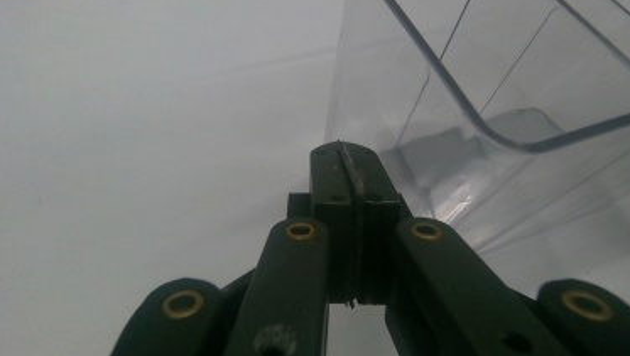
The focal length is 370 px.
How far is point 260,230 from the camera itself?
0.503 ft

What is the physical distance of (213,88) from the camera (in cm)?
18.9

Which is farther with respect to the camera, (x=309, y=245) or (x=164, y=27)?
(x=164, y=27)

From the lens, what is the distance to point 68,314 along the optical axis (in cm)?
13.2

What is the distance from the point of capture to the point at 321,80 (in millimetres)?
198

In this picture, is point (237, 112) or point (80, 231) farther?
point (237, 112)

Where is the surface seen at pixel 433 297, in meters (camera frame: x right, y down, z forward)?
(0.019, 0.019, 0.060)

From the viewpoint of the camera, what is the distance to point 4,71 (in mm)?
185

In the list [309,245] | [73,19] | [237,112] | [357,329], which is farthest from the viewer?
[73,19]

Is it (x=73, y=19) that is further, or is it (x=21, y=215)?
(x=73, y=19)

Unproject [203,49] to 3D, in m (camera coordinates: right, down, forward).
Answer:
(-0.063, -0.073, 0.203)

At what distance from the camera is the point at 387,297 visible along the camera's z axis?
8.3 centimetres

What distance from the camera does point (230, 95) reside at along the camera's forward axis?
0.617 ft

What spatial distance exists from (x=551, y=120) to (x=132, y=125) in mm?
209

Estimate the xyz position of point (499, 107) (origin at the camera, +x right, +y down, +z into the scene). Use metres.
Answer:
(0.097, -0.037, 0.195)

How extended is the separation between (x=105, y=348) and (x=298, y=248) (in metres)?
0.10

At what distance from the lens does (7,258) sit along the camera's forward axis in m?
0.14

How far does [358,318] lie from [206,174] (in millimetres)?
88

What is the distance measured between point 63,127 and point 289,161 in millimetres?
111

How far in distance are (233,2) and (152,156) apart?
0.387ft

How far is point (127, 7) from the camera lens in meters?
0.22

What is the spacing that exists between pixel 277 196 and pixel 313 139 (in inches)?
1.40

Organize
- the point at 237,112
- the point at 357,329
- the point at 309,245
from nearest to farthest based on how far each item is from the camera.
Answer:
the point at 309,245 < the point at 357,329 < the point at 237,112
